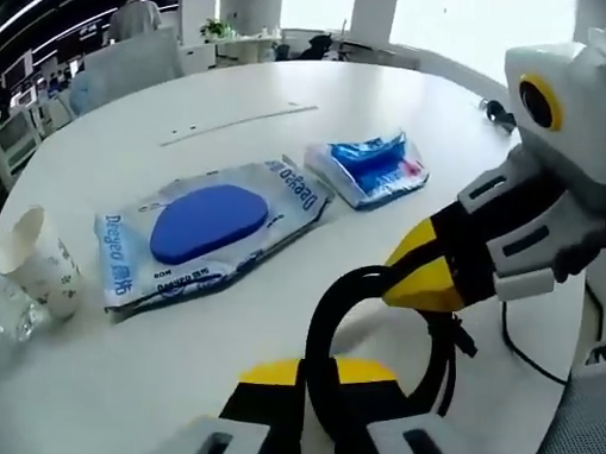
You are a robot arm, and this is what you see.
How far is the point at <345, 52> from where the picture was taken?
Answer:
225.0cm
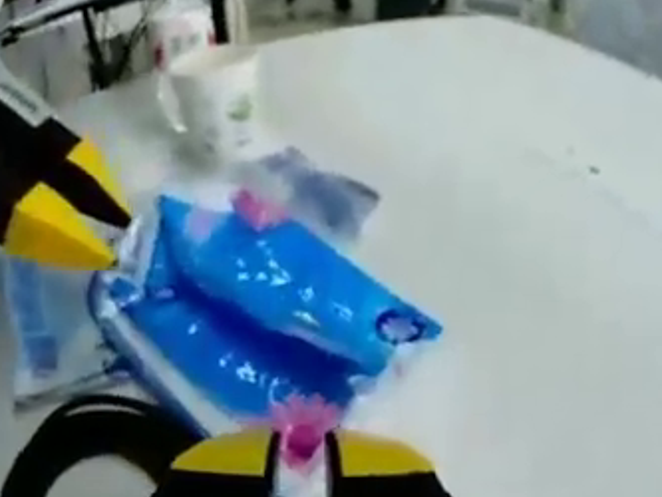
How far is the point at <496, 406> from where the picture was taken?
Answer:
16.4cm
